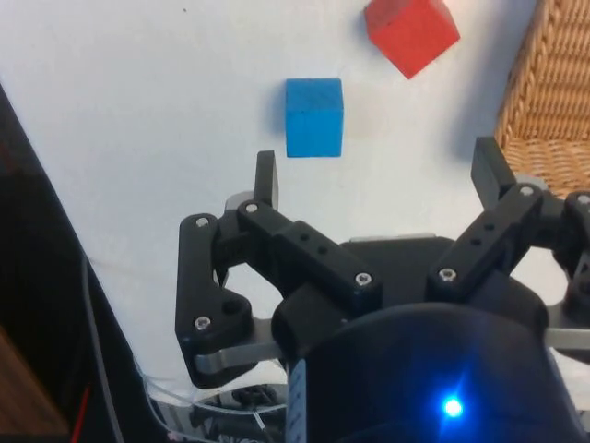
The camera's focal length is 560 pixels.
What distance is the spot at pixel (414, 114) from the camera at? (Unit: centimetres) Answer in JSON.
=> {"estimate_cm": 52.3}
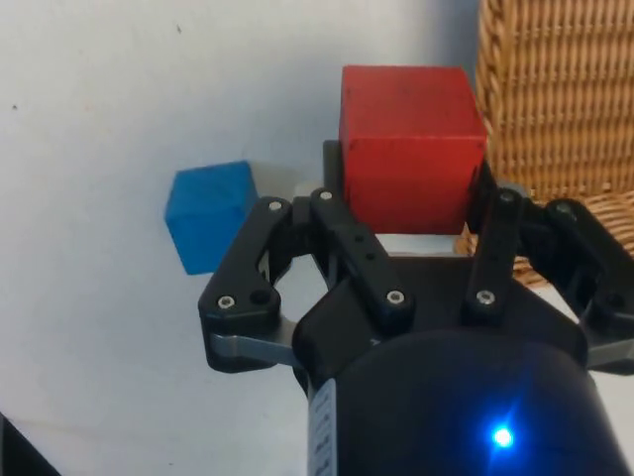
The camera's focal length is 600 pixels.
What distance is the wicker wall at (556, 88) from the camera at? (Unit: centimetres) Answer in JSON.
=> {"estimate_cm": 34.8}
